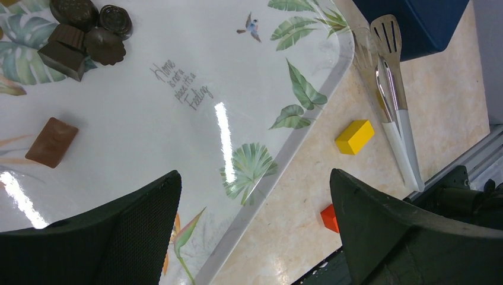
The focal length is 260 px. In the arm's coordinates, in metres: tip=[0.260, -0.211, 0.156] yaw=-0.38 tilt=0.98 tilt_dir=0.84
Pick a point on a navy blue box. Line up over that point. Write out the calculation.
Navy blue box: at (428, 18)
Going straight down, the gripper lands at: (197, 163)
Error right in the picture ≈ 0.298 m
Error up in the picture ≈ 0.194 m
Picture right, in the arm's axes = (cos(yaw), sin(yaw)) = (cos(-0.38), sin(-0.38)) = (0.929, -0.371)
Picture up, in the arm's axes = (-sin(yaw), cos(yaw)) = (0.371, 0.929)
Move = error right × picture right + error up × picture up = 0.298 × (0.929, -0.371) + 0.194 × (0.371, 0.929) = (0.349, 0.070) m
New position = tip + move = (0.260, -0.211) + (0.349, 0.070) = (0.609, -0.141) m
Distance to move = √(0.349² + 0.070²) = 0.356 m
Lined up to begin with (within 0.02 m)? 0.356 ≥ 0.02, so no
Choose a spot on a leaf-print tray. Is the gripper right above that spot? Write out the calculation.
Leaf-print tray: at (203, 109)
Going straight down, the gripper lands at: (197, 163)
Error right in the picture ≈ 0.005 m
Error up in the picture ≈ 0.057 m
Picture right, in the arm's axes = (cos(yaw), sin(yaw)) = (cos(-0.38), sin(-0.38)) = (0.929, -0.371)
Picture up, in the arm's axes = (-sin(yaw), cos(yaw)) = (0.371, 0.929)
Move = error right × picture right + error up × picture up = 0.005 × (0.929, -0.371) + 0.057 × (0.371, 0.929) = (0.026, 0.051) m
New position = tip + move = (0.260, -0.211) + (0.026, 0.051) = (0.286, -0.160) m
Distance to move = √(0.026² + 0.051²) = 0.057 m
Lined up (within 0.02 m)? 0.057 ≥ 0.02, so no
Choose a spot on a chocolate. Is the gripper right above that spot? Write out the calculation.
Chocolate: at (46, 152)
Going straight down, the gripper lands at: (197, 163)
Error right in the picture ≈ -0.122 m
Error up in the picture ≈ 0.013 m
Picture right, in the arm's axes = (cos(yaw), sin(yaw)) = (cos(-0.38), sin(-0.38)) = (0.929, -0.371)
Picture up, in the arm's axes = (-sin(yaw), cos(yaw)) = (0.371, 0.929)
Move = error right × picture right + error up × picture up = -0.122 × (0.929, -0.371) + 0.013 × (0.371, 0.929) = (-0.109, 0.057) m
New position = tip + move = (0.260, -0.211) + (-0.109, 0.057) = (0.151, -0.154) m
Distance to move = √((-0.109)² + 0.057²) = 0.123 m
Lined up (within 0.02 m)? 0.123 ≥ 0.02, so no
